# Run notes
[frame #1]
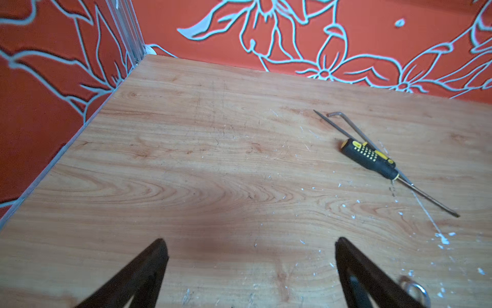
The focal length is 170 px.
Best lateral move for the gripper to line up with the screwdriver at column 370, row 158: right.
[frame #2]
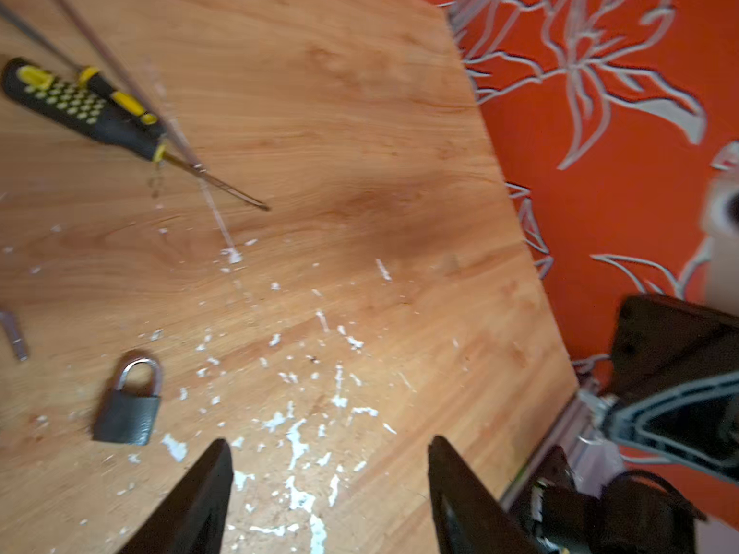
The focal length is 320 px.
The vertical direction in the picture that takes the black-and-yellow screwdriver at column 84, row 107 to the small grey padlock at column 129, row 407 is down.
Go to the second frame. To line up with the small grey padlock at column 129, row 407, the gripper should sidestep left.
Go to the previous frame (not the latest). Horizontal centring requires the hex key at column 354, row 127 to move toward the left.
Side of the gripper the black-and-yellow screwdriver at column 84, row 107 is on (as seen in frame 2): left
